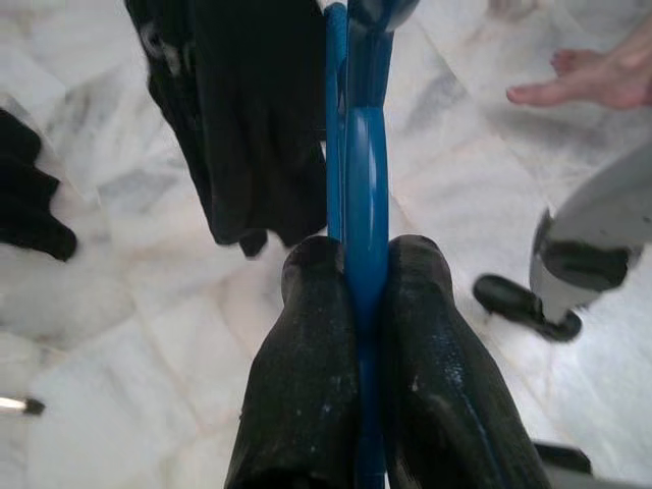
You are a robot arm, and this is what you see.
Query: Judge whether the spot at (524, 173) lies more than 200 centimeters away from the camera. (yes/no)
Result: no
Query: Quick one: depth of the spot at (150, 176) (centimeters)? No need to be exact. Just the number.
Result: 91
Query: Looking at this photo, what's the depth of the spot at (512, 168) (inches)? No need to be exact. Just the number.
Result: 32
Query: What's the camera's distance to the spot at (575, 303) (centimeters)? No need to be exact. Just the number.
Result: 51
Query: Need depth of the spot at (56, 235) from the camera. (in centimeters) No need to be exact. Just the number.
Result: 84
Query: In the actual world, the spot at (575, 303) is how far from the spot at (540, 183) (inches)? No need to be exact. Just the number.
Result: 14
